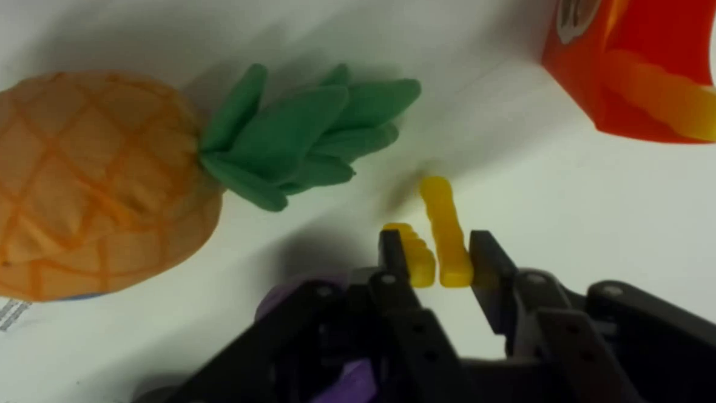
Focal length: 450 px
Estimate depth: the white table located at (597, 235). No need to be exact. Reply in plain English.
I'd estimate 22 cm.
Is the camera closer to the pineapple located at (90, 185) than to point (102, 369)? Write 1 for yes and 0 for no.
1
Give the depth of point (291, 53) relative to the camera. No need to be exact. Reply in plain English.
I'd estimate 18 cm.
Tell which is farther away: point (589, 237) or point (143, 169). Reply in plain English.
My answer is point (589, 237).
